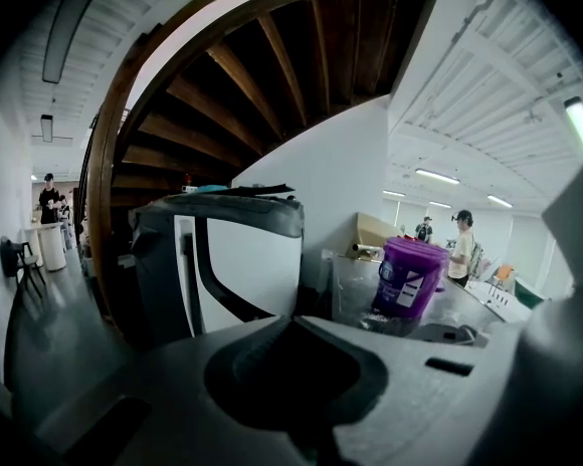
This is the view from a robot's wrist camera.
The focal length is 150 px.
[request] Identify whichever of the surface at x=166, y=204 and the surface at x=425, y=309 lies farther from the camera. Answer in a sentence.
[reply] It's the surface at x=166, y=204.
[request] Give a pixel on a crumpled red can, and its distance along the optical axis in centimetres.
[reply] I can't spot any crumpled red can.
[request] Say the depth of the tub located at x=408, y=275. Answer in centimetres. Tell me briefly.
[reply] Looks like 26.7 cm.
